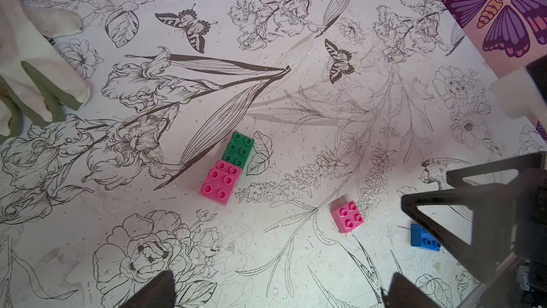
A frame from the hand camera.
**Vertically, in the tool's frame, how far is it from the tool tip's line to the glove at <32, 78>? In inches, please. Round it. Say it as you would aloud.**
Up two inches

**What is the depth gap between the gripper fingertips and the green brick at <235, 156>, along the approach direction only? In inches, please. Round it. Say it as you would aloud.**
Eight inches

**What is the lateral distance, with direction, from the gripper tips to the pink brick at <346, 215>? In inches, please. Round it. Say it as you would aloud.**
Right three inches

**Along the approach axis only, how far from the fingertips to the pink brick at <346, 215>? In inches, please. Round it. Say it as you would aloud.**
Seven inches

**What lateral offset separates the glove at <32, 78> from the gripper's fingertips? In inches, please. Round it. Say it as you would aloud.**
Left twelve inches

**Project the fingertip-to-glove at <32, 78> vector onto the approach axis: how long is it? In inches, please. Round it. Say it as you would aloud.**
Nine inches

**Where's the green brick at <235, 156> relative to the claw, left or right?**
Left

